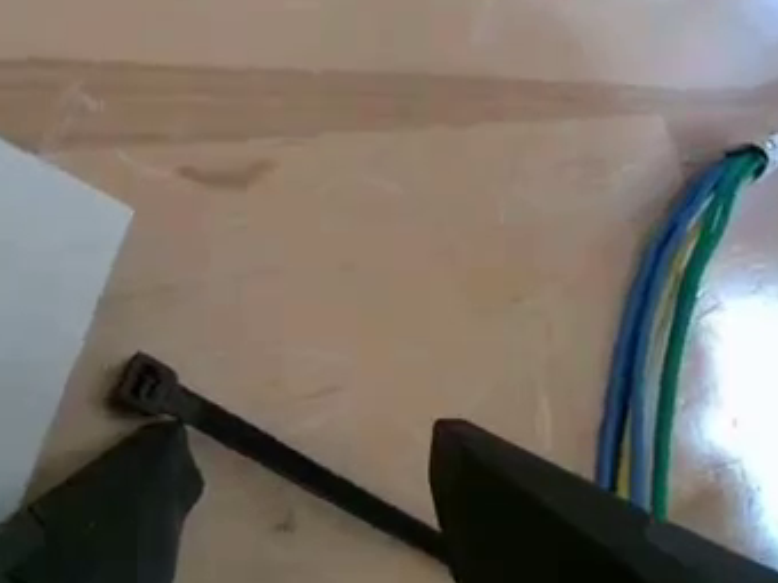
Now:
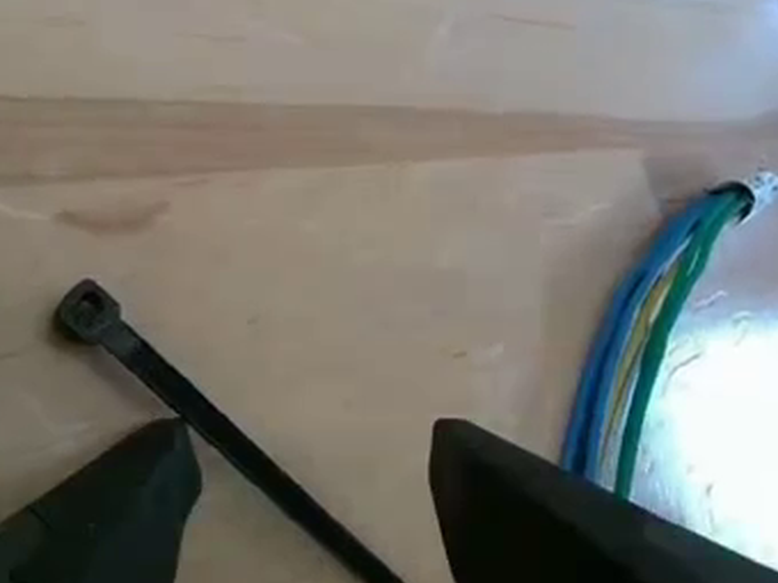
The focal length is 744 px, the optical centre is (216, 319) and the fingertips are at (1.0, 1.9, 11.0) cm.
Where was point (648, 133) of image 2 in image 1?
[671, 99]
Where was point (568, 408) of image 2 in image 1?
[612, 350]
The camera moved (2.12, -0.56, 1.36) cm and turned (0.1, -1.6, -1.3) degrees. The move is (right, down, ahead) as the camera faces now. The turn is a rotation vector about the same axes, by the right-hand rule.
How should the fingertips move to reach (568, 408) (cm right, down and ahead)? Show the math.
Match in image 1: (612, 350)
Lens distortion: small
Corrected for the turn = (612, 350) rotated by (-0.1, 1.6, 1.3) degrees = (638, 361)
Disparity in x = 638 - 568 = 70 px
Pixels from centre = 638 - 216 = 422 px
Depth = (focal length × move right - pixels from centre × move ahead) / disparity = (744 × 2.12 - 422 × 1.36) / 70 = (1577.28 - 573.92) / 70 = 1003.36 / 70 = 14.3 cm
Right of the camera = (x - centre x) × depth / focal length = (568 - 216) × 14.3 / 744 = 6.8 cm
Down from the camera = (y - centre y) × depth / focal length = (408 - 319) × 14.3 / 744 = 1.7 cm
Offset = (right, down, depth) - fingertips = (6.8, 1.7, 14.3) - (1.0, 1.9, 11.0) = (5.8, -0.2, 3.3) cm
Between the fingers? no
